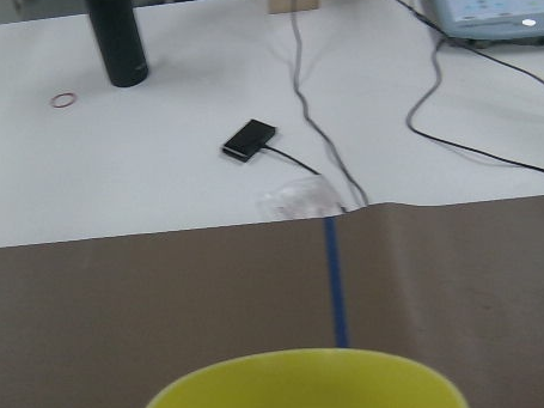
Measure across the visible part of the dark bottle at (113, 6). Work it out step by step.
True size ≈ 6.3 cm
Endpoints: (89, 14), (130, 2)
Apparent size = √((130 - 89)² + (14 - 2)²) = 43 px
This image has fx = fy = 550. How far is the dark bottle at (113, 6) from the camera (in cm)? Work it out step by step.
Distance from the camera = focal length · true size / apparent size = 550 · 6.3 / 43 = 80.6 cm
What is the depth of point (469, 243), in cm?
49.5
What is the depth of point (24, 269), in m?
0.534
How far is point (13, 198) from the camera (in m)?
0.737
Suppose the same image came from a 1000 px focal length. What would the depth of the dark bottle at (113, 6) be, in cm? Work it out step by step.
Distance from the camera = focal length · true size / apparent size = 1000 · 6.3 / 43 = 146.5 cm
